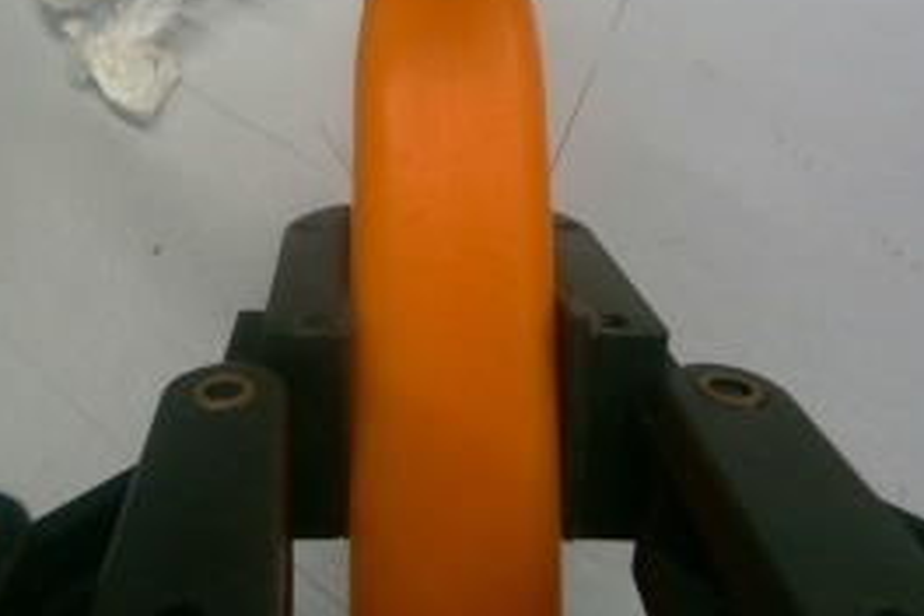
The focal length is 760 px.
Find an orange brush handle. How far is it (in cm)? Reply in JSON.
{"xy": [453, 502], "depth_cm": 7.8}
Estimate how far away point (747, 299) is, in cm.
18.0
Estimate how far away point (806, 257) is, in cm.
18.2
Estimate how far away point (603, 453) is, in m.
0.079
